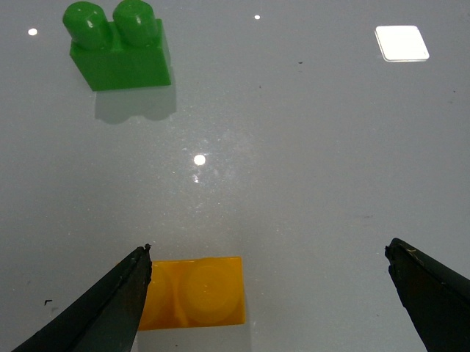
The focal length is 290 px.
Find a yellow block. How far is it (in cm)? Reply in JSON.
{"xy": [198, 292], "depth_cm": 11.9}
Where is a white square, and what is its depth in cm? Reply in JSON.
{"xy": [402, 44], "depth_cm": 26.9}
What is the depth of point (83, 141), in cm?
21.9
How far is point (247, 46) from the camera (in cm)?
26.4
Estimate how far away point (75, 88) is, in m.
0.240
